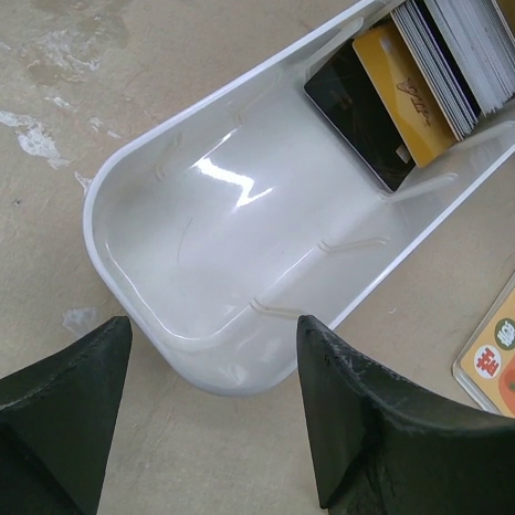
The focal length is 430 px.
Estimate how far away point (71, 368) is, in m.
0.094
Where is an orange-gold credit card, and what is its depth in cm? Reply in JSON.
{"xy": [411, 105], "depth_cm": 25.8}
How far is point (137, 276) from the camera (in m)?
0.225
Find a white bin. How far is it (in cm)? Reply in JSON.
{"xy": [237, 221], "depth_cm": 24.3}
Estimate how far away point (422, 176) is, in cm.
27.0
